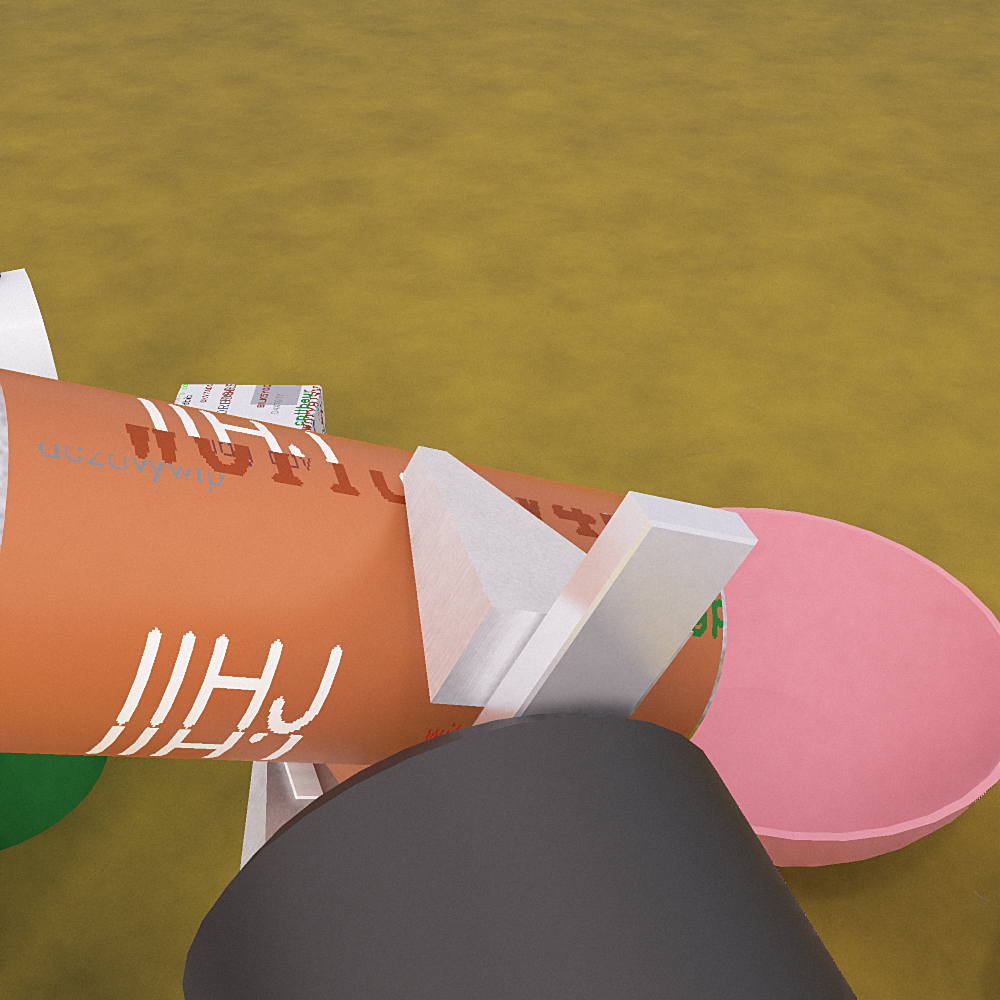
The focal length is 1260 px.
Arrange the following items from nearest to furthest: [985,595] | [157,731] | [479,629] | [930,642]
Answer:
[479,629], [157,731], [930,642], [985,595]

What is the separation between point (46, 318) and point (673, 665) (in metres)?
0.654

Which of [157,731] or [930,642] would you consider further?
[930,642]

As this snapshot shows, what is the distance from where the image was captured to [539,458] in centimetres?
65.1

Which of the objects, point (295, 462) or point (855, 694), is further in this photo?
point (855, 694)

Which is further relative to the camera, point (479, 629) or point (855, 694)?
point (855, 694)

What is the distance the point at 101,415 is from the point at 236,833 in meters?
0.314

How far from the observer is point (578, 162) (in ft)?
3.259

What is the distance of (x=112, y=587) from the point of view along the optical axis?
0.161m

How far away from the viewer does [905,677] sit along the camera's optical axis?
48.9 cm

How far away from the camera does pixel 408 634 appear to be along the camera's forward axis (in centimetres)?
18.7

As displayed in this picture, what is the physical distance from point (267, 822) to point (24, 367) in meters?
0.335

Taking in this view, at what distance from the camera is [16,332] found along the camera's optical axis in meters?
0.482

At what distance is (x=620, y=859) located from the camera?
134 mm

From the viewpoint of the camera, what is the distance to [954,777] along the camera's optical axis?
439 millimetres

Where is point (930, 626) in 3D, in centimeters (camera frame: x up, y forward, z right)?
(-4.9, 48.7, 16.6)

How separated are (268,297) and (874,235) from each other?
42.0 centimetres

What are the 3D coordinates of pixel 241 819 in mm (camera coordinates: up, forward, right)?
(-116, 459, -94)

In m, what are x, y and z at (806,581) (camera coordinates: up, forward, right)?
(-0.033, 0.518, 0.126)

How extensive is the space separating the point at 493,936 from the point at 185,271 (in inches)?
29.92

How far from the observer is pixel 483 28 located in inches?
51.25

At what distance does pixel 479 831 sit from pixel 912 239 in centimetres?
82.3

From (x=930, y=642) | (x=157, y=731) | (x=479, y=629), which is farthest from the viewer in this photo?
(x=930, y=642)
